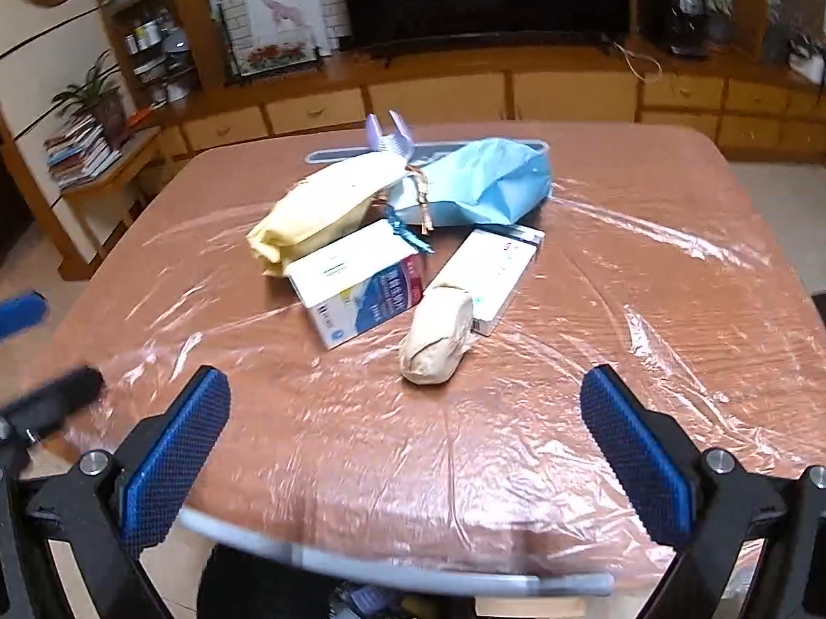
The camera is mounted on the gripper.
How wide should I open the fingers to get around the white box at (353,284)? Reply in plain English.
The white box at (353,284) has a width of 7.7 centimetres.
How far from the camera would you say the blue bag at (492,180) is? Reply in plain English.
The z-distance from the camera to the blue bag at (492,180) is 30.1 centimetres.
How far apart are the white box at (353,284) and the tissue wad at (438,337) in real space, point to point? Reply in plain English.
The Euclidean distance from the white box at (353,284) to the tissue wad at (438,337) measures 6.8 centimetres.
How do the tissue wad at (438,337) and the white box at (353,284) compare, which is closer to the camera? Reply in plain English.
Of the white box at (353,284) and the tissue wad at (438,337), the one nearer the lens is the tissue wad.
